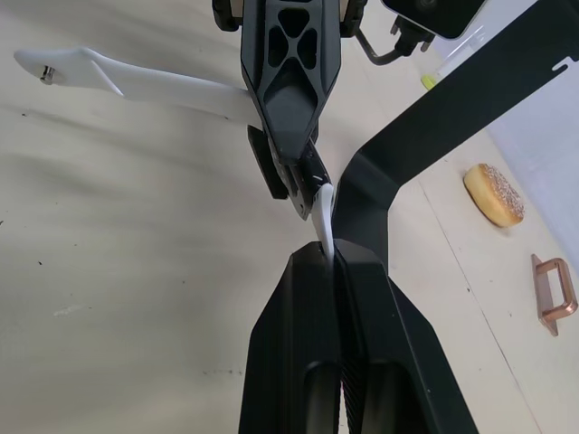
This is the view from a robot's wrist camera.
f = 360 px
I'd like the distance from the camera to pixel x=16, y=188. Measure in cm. It's roughly 15.2 cm from the lens.
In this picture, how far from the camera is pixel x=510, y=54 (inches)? The camera is 8.7 in from pixel x=510, y=54.
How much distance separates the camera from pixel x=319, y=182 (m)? Roughly 0.096 m from the viewpoint.
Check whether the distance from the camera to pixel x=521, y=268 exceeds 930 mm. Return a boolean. false
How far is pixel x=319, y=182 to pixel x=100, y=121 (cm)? About 15.3 cm apart.
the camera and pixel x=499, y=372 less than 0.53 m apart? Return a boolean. true
